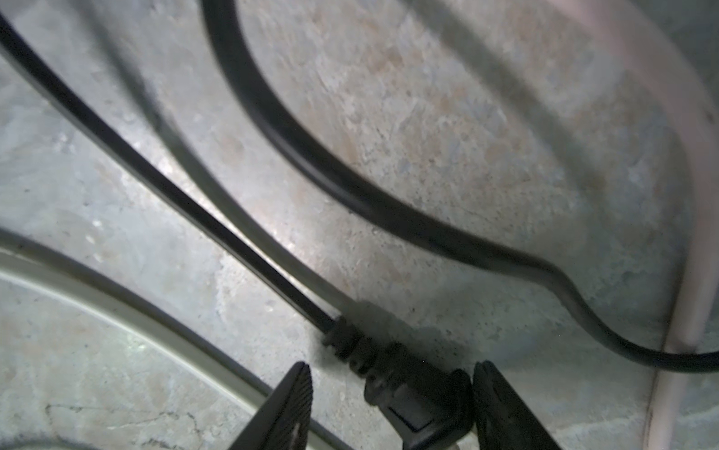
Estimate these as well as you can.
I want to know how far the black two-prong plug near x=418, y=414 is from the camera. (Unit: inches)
around 3.6 in
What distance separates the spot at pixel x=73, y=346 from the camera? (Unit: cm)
around 11.2 cm
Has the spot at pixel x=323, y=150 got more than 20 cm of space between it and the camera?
no
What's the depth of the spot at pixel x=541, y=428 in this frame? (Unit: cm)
around 6.6 cm
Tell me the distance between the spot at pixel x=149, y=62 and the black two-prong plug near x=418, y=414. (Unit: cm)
around 11.3 cm
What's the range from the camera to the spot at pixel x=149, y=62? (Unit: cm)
around 7.7 cm
